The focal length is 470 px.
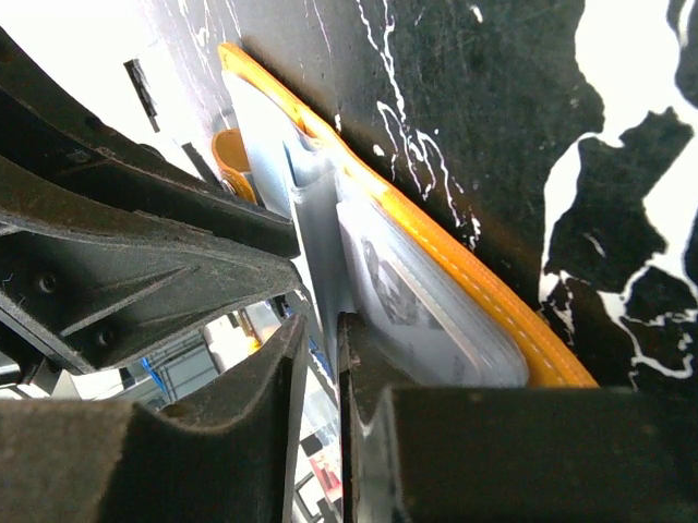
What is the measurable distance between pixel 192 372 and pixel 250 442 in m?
2.926

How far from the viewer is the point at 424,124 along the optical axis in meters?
0.084

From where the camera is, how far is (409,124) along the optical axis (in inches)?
3.48

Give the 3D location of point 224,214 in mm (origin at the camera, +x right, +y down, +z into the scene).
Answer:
(-45, -17, 168)

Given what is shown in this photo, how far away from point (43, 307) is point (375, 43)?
0.127 meters

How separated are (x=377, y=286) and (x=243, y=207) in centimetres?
7.7

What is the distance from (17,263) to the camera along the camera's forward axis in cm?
13.7

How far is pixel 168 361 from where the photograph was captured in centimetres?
274.7

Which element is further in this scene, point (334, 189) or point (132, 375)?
point (132, 375)

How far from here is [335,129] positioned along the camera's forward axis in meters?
0.120

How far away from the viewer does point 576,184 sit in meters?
0.060

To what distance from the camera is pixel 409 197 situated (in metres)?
0.102

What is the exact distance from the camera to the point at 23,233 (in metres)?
0.136

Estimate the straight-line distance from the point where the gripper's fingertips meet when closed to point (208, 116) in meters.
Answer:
0.175

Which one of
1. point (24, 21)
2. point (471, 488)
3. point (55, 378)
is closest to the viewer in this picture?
point (471, 488)

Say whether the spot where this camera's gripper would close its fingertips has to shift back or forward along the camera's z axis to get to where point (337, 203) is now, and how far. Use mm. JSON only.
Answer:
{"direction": "back", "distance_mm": 27}

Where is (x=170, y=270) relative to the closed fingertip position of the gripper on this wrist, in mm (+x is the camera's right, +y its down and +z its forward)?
(-49, -16, 4)

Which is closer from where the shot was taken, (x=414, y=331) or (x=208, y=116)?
(x=414, y=331)

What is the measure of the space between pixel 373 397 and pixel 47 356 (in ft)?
0.434

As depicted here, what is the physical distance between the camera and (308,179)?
0.129m

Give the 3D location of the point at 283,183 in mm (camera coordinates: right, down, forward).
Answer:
(-21, -25, 153)

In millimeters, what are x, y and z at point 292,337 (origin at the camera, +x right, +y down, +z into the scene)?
(-14, 19, 121)

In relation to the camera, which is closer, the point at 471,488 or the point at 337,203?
the point at 471,488

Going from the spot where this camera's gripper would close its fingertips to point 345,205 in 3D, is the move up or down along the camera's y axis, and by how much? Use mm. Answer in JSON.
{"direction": "up", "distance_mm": 33}

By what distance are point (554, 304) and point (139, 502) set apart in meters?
0.063

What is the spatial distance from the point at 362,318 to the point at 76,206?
87 mm

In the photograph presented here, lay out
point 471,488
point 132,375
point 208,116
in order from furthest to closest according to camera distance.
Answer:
point 132,375 → point 208,116 → point 471,488
